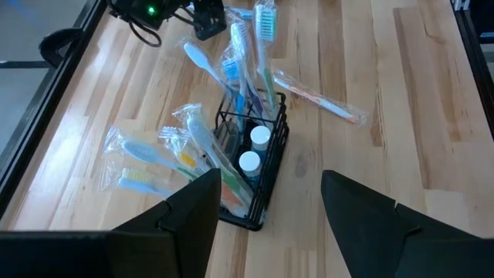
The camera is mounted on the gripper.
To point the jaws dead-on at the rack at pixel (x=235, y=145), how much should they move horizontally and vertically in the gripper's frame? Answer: 2.6 cm to the left and 5.4 cm down
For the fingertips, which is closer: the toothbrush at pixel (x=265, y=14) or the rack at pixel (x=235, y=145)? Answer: toothbrush
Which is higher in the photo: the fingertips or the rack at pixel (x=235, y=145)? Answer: the rack at pixel (x=235, y=145)
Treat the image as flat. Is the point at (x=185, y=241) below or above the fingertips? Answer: below
